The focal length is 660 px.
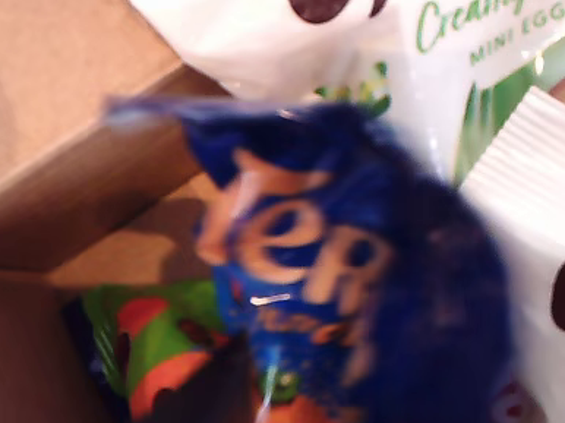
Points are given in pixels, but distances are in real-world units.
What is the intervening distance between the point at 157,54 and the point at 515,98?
2.86 inches

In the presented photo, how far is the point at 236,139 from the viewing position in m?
0.10

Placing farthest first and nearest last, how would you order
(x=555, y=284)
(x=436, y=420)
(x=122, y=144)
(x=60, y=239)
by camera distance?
(x=60, y=239) > (x=122, y=144) > (x=555, y=284) > (x=436, y=420)

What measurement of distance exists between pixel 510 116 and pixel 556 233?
2.6cm

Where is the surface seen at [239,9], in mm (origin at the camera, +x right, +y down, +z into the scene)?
(-8, -38, 124)

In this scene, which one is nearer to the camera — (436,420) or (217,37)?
(436,420)

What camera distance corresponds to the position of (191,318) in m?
0.18

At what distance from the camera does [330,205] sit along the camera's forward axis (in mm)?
104

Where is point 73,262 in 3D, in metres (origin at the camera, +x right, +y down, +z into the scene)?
(-0.063, 0.016, 0.201)

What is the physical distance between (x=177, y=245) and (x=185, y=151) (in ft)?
0.12

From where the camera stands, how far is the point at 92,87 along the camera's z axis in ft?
0.44

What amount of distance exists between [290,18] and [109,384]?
12.1 centimetres

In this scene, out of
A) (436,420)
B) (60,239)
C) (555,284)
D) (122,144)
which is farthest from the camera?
(60,239)

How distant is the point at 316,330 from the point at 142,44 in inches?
2.63

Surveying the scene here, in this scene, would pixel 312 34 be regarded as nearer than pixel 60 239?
Yes

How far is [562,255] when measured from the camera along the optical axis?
0.397 ft

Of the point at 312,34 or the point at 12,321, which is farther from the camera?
the point at 12,321

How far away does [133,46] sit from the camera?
13.2 cm

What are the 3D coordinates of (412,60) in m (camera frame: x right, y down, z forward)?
(0.024, -0.028, 0.125)

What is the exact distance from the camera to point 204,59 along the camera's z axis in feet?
0.43

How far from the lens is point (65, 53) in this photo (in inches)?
5.19

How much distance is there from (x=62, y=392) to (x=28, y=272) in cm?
3.8

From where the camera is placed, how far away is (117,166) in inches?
6.13
